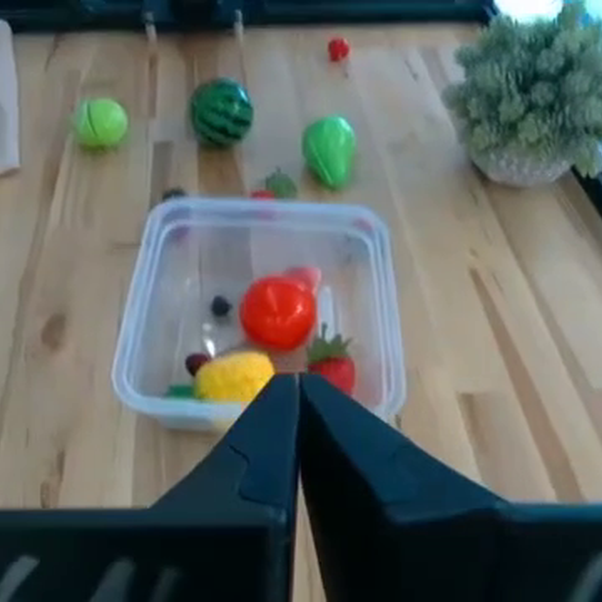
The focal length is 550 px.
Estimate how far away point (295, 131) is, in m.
0.56
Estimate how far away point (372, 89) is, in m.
0.60
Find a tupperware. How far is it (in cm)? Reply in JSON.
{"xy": [219, 241], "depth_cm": 42.2}
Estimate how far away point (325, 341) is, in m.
0.38
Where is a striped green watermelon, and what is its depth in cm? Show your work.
Location: (219, 106)
Edges: (220, 79), (220, 144)
Apparent size = 144 − 79 = 65 px
True size ≈ 5.9 cm
Distance = focal length × true size ÷ apparent size = 550 × 5.9 ÷ 65 = 49.9 cm
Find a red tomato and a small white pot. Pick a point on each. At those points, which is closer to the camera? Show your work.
Red tomato: pixel (276, 315), depth ≈ 37.3 cm
Small white pot: pixel (514, 169), depth ≈ 47.7 cm
Compare the depths: 37.3 < 47.7
Answer: red tomato
